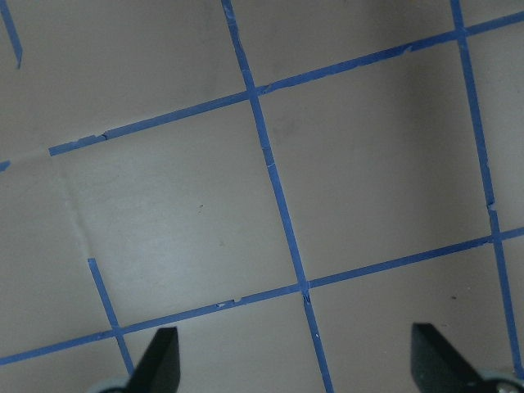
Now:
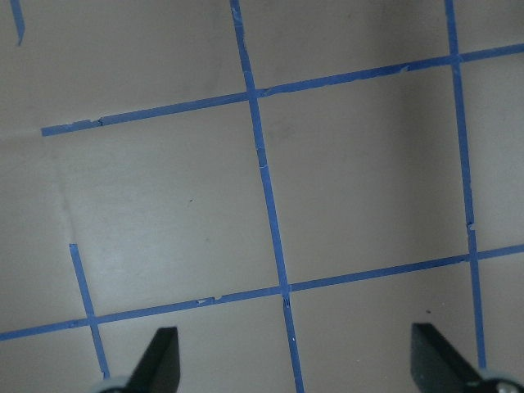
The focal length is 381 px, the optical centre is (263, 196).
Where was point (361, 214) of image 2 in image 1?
[375, 204]
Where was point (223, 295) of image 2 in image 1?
[242, 297]
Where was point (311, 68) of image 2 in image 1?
[310, 59]
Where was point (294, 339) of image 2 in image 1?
[317, 335]
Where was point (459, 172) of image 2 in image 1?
[475, 151]
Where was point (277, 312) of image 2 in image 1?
[299, 309]
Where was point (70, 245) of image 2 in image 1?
[89, 259]
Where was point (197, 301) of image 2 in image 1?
[217, 305]
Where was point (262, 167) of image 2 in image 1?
[269, 166]
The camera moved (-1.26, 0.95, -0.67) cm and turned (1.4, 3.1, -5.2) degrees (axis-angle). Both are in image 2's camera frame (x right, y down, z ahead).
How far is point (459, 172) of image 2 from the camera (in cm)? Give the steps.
Match in image 1: (475, 151)
Lens distortion: small
Corrected for the turn = (475, 151) rotated by (-1.4, -3.1, 5.2) degrees = (451, 179)
Shift in x = 451 - 459 = -8 px, too small to triangulate
Estimated depth ≈ 46.0 cm
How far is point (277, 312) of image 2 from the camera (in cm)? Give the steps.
Match in image 1: (299, 309)
Lens distortion: small
Corrected for the turn = (299, 309) rotated by (-1.4, -3.1, 5.2) degrees = (268, 321)
Shift in x = 268 - 277 = -9 px, too small to triangulate
Estimated depth ≈ 48.5 cm
